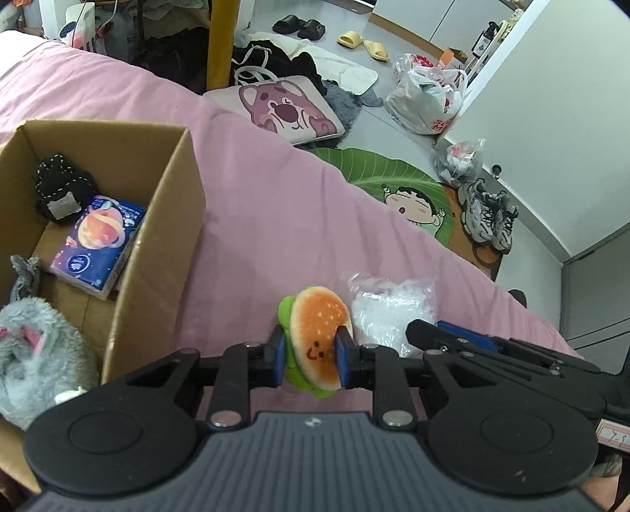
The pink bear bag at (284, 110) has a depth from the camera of 77.3 centimetres.
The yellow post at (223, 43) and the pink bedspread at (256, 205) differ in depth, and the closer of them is the pink bedspread.
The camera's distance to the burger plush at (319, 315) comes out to 13.8 centimetres.
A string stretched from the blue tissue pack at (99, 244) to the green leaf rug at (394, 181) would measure 89.6 centimetres.
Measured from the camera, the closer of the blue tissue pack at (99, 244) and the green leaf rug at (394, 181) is the blue tissue pack.
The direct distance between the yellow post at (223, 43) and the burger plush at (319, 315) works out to 83.1 centimetres.
